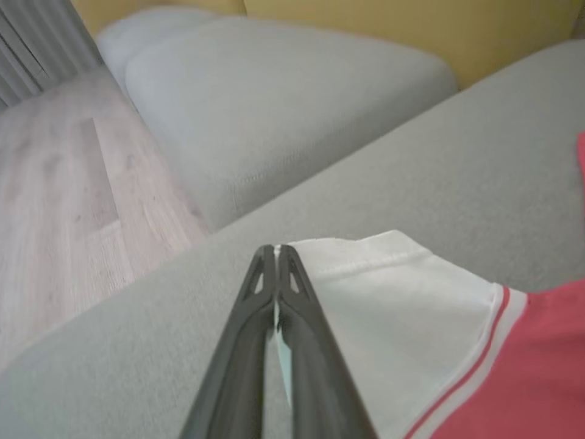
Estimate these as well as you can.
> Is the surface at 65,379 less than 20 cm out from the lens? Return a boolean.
False
